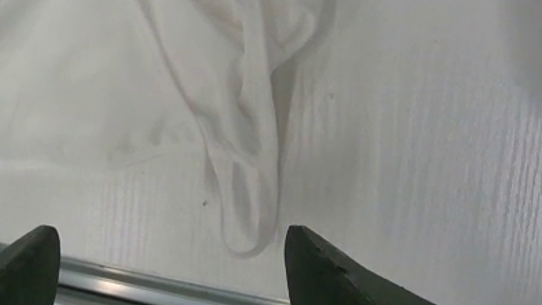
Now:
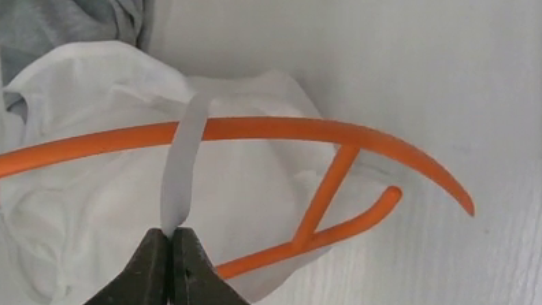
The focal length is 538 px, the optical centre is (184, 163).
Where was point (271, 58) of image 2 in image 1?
out of view
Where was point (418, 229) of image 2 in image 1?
[355, 51]
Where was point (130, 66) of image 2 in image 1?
out of view
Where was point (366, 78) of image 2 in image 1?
out of view
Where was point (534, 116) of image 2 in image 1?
out of view
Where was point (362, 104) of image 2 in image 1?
out of view
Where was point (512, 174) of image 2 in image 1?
out of view
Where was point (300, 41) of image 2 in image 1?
out of view
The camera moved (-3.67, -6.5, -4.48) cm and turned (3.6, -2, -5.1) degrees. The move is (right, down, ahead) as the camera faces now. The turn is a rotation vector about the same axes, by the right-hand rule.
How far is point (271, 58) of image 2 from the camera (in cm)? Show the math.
Match in image 1: out of view, so can't triangulate
Depth ≈ 33.0 cm
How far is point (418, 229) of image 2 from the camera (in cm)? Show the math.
Match in image 1: (355, 51)
Lens distortion: small
With the camera's turn undone = (355, 51) rotated by (-3.6, 2, 5.1) degrees = (382, 101)
Shift in y = 101 - 229 = -128 px
Pixels from centre = 101 - 163 = -62 px
Depth = (focal length × move down - pixels from centre × move ahead) / shift = (538 × (-6.5) - (-62) × (-4.48)) / (-128) = (-3497 - 277.76) / (-128) = -3774.76 / (-128) = 29.5 cm
